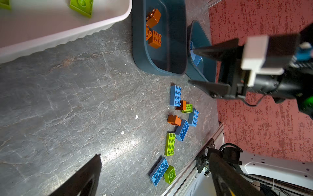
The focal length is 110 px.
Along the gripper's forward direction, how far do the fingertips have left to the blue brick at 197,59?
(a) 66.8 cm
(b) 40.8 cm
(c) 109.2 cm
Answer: (b) 40.8 cm
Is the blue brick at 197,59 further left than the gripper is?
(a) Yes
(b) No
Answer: (b) No
